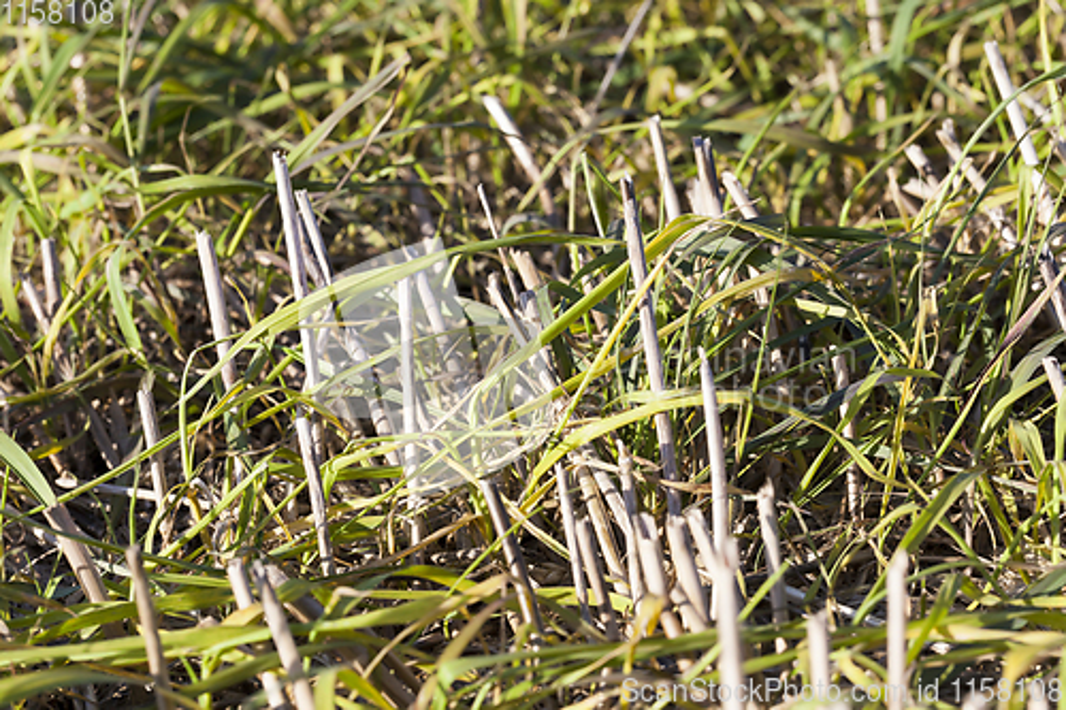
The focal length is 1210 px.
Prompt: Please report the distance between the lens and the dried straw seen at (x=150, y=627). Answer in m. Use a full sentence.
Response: The dried straw seen at (x=150, y=627) lies at roughly 0.309 m from the camera.

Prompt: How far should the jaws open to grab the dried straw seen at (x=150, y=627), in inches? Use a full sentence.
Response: The estimated width of the dried straw seen at (x=150, y=627) is 0.2 in.

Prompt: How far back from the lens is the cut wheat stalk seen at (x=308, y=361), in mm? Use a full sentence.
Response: The cut wheat stalk seen at (x=308, y=361) has a depth from the camera of 399 mm.

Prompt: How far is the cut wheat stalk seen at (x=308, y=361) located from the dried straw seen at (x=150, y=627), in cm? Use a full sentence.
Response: The actual distance between the cut wheat stalk seen at (x=308, y=361) and the dried straw seen at (x=150, y=627) is close to 11.5 cm.

